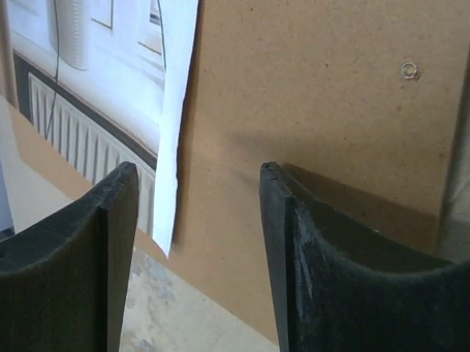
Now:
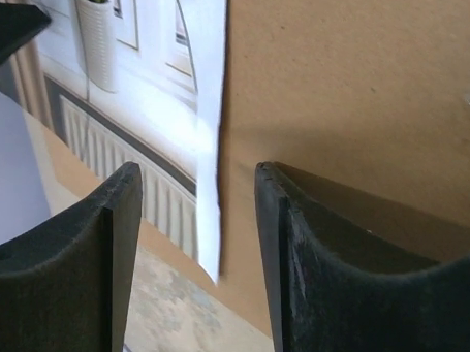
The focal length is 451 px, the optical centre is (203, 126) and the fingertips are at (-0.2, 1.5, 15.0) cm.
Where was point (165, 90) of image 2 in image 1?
[135, 68]
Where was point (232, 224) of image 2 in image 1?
[190, 196]
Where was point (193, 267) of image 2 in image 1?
[148, 241]
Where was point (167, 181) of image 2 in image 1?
[128, 156]
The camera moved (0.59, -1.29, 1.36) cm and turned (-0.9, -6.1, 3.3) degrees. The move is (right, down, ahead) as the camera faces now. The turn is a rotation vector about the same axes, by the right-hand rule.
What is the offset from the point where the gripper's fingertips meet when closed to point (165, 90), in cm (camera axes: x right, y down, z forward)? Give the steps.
Match in image 1: (135, 68)
Lens distortion: small
Corrected for the turn = (135, 68) rotated by (0.9, 6.1, -3.3) degrees = (180, 64)
Disparity in y = 64 - 90 = -26 px
Pixels from centre = 64 - 126 = -62 px
Depth = (focal length * move down - pixels from centre * move ahead) / disparity = (451 * (-1.29) - (-62) * 1.36) / (-26) = (-581.79 - (-84.32)) / (-26) = -497.47 / (-26) = 19.1 cm
Right of the camera = (x - centre x) * depth / focal length = (165 - 203) * 19.1 / 451 = -1.6 cm
Down from the camera = (y - centre y) * depth / focal length = (90 - 126) * 19.1 / 451 = -1.5 cm
From the fingertips = (right, down, depth) - fingertips = (-1.6, -1.5, 19.1) - (-0.2, 1.5, 15.0) = (-1.4, -3.0, 4.1) cm
Between the fingers? no
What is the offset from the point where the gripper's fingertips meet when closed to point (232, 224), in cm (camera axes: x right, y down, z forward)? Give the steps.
Match in image 1: (190, 196)
Lens distortion: small
Corrected for the turn = (190, 196) rotated by (0.9, 6.1, -3.3) degrees = (242, 188)
Disparity in y = 188 - 224 = -36 px
Pixels from centre = 188 - 126 = 62 px
Depth = (focal length * move down - pixels from centre * move ahead) / disparity = (451 * (-1.29) - 62 * 1.36) / (-36) = (-581.79 - 84.32) / (-36) = -666.11 / (-36) = 18.5 cm
Right of the camera = (x - centre x) * depth / focal length = (232 - 203) * 18.5 / 451 = 1.2 cm
Down from the camera = (y - centre y) * depth / focal length = (224 - 126) * 18.5 / 451 = 4.0 cm
From the fingertips = (right, down, depth) - fingertips = (1.2, 4.0, 18.5) - (-0.2, 1.5, 15.0) = (1.4, 2.5, 3.5) cm
Between the fingers? no
